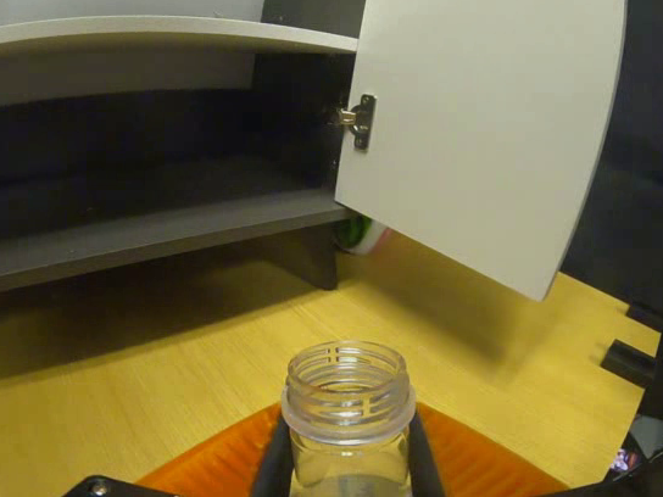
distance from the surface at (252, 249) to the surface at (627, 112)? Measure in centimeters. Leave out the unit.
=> 93.0
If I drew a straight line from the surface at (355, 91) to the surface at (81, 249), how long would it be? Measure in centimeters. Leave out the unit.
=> 28.5
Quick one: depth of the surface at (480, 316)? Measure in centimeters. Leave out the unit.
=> 43.2
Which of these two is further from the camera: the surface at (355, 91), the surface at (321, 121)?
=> surface at (321, 121)
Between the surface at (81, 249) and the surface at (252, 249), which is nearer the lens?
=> surface at (81, 249)
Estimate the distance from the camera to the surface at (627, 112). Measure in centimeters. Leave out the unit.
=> 70.1
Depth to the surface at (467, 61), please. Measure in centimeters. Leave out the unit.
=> 24.6
